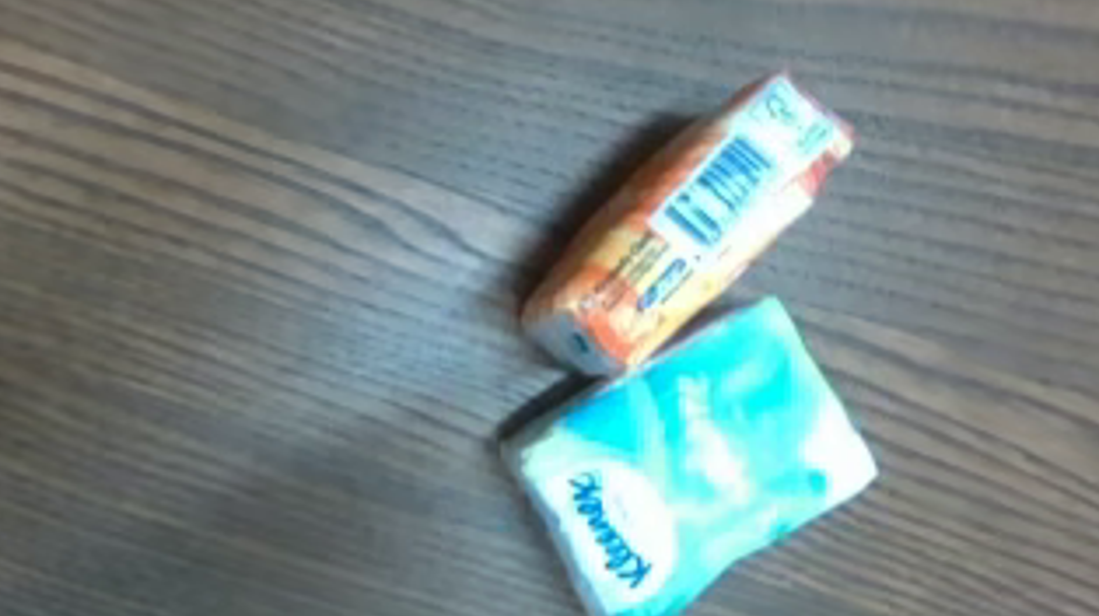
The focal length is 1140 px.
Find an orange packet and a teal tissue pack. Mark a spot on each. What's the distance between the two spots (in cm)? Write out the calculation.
Orange packet: pixel (715, 194), depth: about 24.7 cm
Teal tissue pack: pixel (701, 453), depth: about 26.3 cm
Gap across the image: about 5.9 cm
Depth gap = 26.3 - 24.7 = 1.6 cm
Distance = sqrt(gap across the image^2 + depth gap^2) = sqrt(5.9^2 + 1.6^2) = 6.1 cm
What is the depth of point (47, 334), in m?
0.276
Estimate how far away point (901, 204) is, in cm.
30.6
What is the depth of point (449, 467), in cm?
28.6
